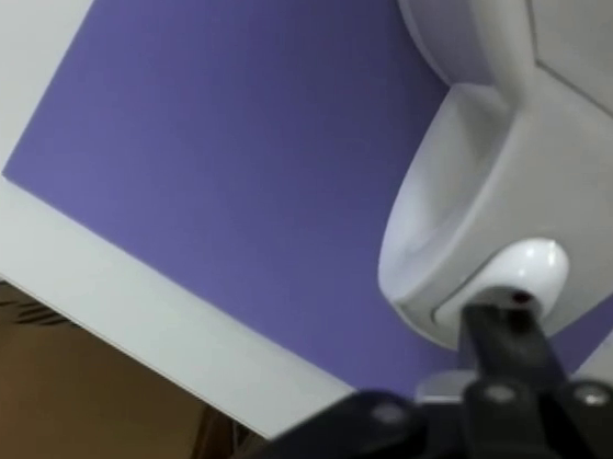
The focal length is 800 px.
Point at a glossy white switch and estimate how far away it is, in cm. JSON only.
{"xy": [530, 266], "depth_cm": 17.2}
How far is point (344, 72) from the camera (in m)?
0.32
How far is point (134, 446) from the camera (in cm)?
73.1
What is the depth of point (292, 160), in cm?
33.5
